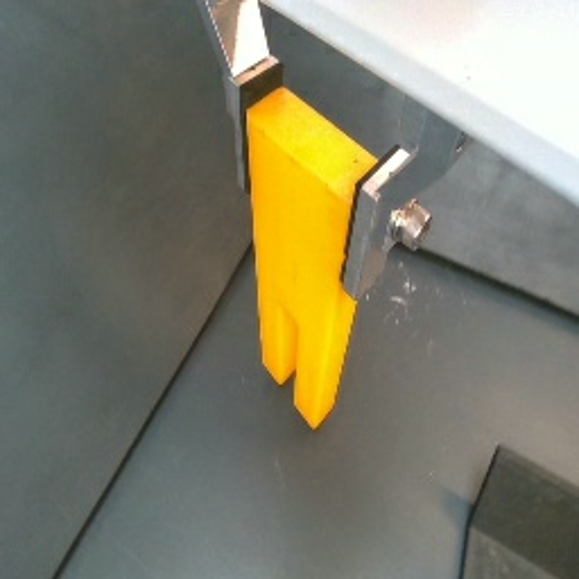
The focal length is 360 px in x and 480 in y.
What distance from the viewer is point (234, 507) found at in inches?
8.78

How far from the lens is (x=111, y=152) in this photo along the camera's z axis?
243mm

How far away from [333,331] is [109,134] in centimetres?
18.9

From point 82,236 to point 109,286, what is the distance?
0.029 meters

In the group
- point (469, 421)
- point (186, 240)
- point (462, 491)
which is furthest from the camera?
point (186, 240)

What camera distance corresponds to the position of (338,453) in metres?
0.236

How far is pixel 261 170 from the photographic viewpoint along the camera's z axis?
146 millimetres

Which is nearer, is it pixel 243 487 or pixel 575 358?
pixel 243 487

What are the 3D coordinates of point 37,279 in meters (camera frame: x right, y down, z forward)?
(-0.146, -0.006, 0.209)

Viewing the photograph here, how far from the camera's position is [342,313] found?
16.2 centimetres

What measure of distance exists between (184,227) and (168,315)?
53 millimetres

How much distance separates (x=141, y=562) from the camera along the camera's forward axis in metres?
0.210

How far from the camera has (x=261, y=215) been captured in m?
0.163

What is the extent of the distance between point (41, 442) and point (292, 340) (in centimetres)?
15.3

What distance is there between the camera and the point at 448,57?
6.8 centimetres

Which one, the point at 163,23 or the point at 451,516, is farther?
the point at 163,23

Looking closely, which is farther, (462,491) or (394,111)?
(394,111)

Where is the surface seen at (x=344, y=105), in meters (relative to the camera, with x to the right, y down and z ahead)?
(0.056, -0.126, 0.317)

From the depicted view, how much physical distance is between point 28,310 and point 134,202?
8.4 cm

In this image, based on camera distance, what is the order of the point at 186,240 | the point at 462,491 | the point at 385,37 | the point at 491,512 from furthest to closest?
1. the point at 186,240
2. the point at 462,491
3. the point at 491,512
4. the point at 385,37

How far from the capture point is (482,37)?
0.216 ft

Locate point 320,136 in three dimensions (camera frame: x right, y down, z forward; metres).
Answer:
(0.014, -0.043, 0.131)

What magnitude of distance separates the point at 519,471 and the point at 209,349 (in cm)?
20.9
